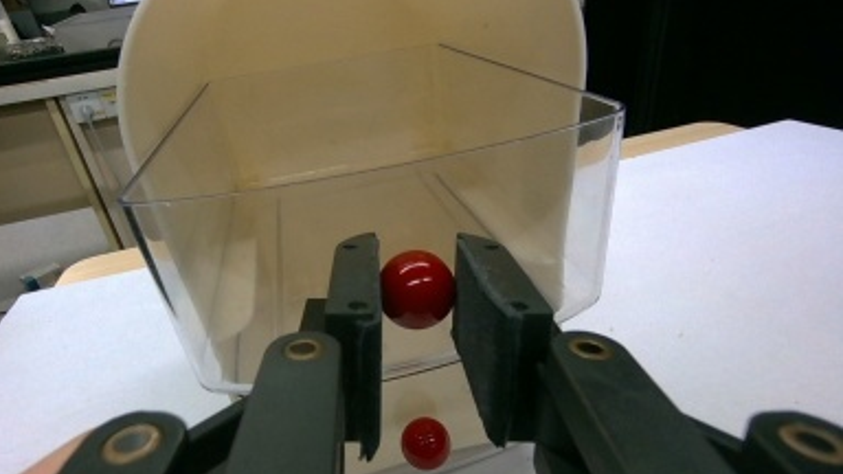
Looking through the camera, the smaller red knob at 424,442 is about 6 in away.
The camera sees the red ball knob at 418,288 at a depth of 4 in.
